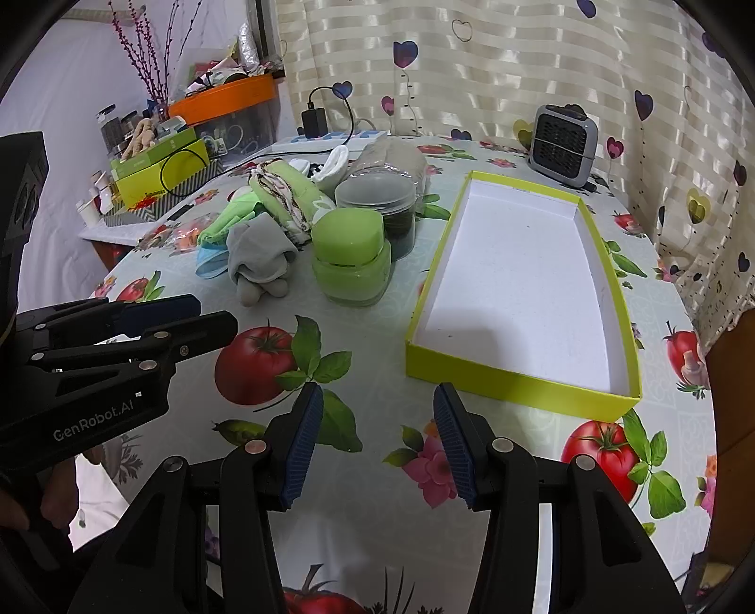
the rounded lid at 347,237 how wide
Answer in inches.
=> Around 1.9 inches, I'd say.
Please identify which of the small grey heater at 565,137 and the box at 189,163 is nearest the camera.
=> The small grey heater is the nearer one.
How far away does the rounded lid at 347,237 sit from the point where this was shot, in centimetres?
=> Somewhere near 18.2 centimetres.
